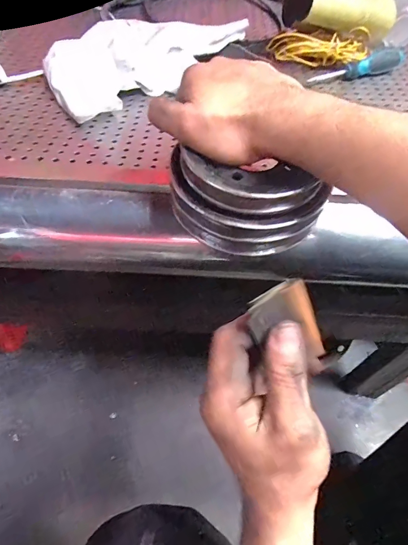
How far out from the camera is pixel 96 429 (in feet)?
2.627

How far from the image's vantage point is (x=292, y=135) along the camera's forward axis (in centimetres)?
22.6

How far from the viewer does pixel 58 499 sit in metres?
0.720

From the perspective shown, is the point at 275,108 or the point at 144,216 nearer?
the point at 275,108

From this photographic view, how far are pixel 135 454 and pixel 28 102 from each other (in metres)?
0.712

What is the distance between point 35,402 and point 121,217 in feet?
2.277

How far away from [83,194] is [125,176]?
0.044 m

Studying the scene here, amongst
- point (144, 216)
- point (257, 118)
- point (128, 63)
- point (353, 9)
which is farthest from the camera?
point (353, 9)

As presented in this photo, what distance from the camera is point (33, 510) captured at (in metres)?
0.703

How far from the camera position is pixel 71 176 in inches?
12.82

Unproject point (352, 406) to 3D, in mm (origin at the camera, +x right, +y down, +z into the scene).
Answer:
(359, 324, 838)

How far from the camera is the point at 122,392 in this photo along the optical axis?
83.4cm

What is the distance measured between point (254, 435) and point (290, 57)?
1.769 feet

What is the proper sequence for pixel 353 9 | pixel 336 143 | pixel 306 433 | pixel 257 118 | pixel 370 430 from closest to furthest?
pixel 306 433
pixel 336 143
pixel 257 118
pixel 353 9
pixel 370 430

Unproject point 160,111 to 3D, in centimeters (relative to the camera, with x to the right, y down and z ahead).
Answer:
(-3.2, -11.8, 25.4)

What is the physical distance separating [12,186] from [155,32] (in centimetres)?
30.5

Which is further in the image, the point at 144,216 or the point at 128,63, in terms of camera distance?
the point at 128,63

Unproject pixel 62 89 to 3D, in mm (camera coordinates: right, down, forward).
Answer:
(-172, -222, 418)

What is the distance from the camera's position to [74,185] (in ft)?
1.055

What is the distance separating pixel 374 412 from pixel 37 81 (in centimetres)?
94.7

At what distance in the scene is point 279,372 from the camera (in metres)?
0.199

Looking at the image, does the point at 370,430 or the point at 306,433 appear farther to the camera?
the point at 370,430

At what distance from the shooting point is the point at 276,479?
197mm
